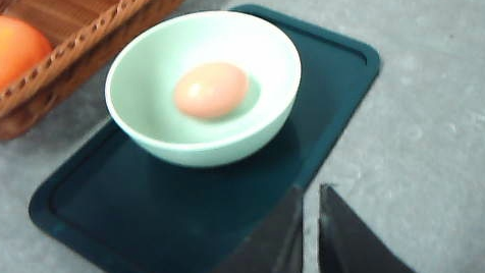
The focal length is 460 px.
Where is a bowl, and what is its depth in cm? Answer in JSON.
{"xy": [146, 70], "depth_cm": 35.0}
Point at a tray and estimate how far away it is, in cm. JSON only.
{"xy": [153, 221], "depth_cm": 31.3}
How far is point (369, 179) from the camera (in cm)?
33.8
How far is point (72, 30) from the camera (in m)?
0.43
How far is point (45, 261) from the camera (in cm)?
29.8
